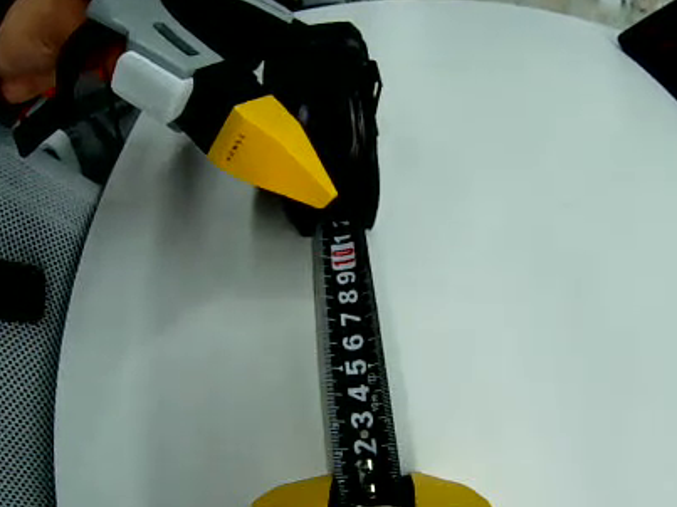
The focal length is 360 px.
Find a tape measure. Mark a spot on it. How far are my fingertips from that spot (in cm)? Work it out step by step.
Where the fingertips would meet: pixel (382, 464), depth ≈ 12.5 cm
Tape measure: pixel (365, 467), depth ≈ 10.9 cm
Forward = object depth − fingertip depth = 10.9 − 12.5 = -1.6 cm
Right of the fingertips ≈ -0.6 cm
Down from the fingertips ≈ -0.7 cm
Total distance = √(forward² + right² + down²) = √((-1.6)² + (-0.6)² + (-0.7)²) = 1.8 cm
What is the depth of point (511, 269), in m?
0.153
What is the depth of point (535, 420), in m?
0.127
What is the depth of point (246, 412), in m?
0.136
